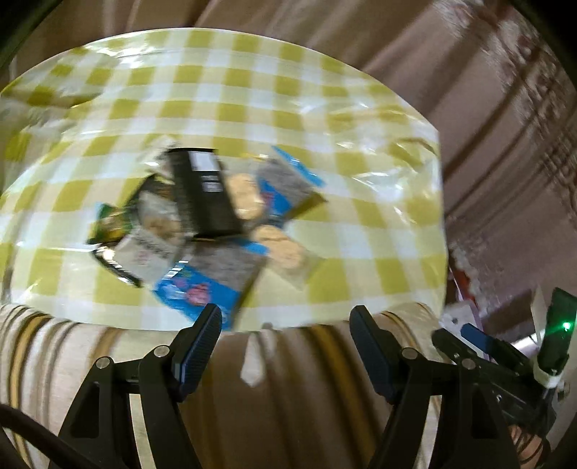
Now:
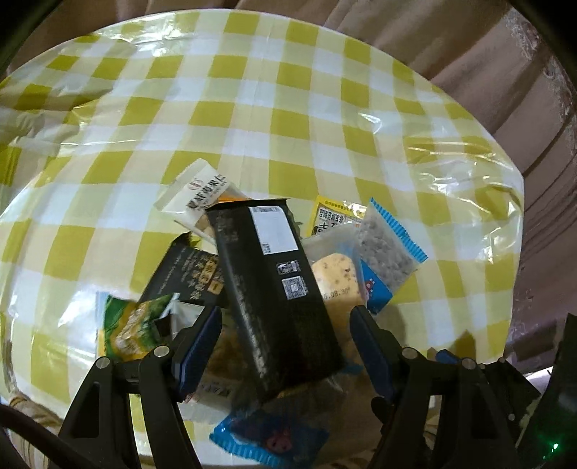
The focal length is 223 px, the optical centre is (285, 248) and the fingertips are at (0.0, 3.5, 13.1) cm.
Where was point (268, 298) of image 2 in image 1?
[193, 191]
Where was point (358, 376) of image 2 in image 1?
[266, 259]
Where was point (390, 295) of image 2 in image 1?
[288, 203]
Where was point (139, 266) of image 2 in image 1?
[122, 196]
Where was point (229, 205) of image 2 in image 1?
[177, 150]
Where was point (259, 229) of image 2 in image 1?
[191, 159]
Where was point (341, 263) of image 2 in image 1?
[245, 177]
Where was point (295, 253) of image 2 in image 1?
[215, 172]
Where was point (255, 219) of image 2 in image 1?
[190, 155]
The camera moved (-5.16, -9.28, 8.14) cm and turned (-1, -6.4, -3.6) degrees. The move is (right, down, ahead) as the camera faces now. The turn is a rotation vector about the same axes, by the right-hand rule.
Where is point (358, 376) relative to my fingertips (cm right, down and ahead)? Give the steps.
Same point in image 1: (266, 259)
Lens distortion: too large to triangulate
Depth ≈ 14.5 cm
Right of the camera ≈ 5.7 cm
Down from the camera ≈ 9.9 cm
Offset = (right, down, depth) - fingertips = (5.7, 9.9, 14.5) - (0.0, 3.5, 13.1) = (5.7, 6.4, 1.4) cm
Would closing now pinch that exact spot? no
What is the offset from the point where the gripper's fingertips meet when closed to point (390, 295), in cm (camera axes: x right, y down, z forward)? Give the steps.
Same point in image 1: (288, 203)
Lens distortion: small
Corrected for the turn = (288, 203) rotated by (1, 6.4, 3.6) degrees = (316, 200)
Parallax in y = 200 - 295 = -95 px
Pixels from centre = 200 - 248 = -48 px
Depth = (focal length × move down - pixels from centre × move ahead) / parallax = (223 × (-9.28) - (-48) × 8.14) / (-95) = (-2069.44 - (-390.72)) / (-95) = -1678.72 / (-95) = 17.7 cm
Right of the camera ≈ 9.2 cm
Down from the camera ≈ 4.2 cm
Offset = (right, down, depth) - fingertips = (9.2, 4.2, 17.7) - (0.0, 3.5, 13.1) = (9.2, 0.7, 4.6) cm
Would closing now pinch that exact spot? no
